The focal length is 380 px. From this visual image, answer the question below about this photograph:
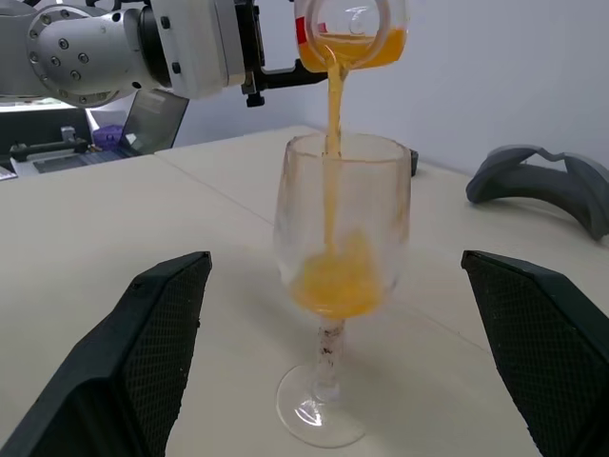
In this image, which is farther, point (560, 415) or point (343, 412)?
point (343, 412)

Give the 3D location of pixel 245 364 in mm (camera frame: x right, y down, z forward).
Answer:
(-41, 101, 279)

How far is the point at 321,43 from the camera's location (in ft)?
0.548

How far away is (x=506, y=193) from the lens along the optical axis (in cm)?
53.2

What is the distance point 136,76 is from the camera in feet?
0.756

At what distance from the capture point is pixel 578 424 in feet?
0.201

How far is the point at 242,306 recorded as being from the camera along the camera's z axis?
1.098 ft

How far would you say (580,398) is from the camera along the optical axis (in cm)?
6.1

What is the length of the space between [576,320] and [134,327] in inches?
2.96

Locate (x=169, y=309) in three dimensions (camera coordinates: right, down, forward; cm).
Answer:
(-2.6, 1.6, 7.5)

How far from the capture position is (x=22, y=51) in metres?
0.220

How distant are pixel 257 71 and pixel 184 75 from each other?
44mm

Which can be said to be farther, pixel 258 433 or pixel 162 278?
pixel 258 433

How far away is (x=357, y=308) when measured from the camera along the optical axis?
18.7 cm

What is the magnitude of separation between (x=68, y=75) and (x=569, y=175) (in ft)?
1.803

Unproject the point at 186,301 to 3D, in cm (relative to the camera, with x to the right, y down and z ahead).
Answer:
(-2.6, 1.6, 8.5)

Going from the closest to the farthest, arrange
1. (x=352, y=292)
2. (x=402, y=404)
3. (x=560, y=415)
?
(x=560, y=415), (x=352, y=292), (x=402, y=404)

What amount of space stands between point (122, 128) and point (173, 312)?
114.2 centimetres

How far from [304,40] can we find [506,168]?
445mm

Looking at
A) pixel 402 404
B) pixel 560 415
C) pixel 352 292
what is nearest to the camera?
pixel 560 415

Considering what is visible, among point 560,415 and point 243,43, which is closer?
point 560,415

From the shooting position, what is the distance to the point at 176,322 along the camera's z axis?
0.078 m
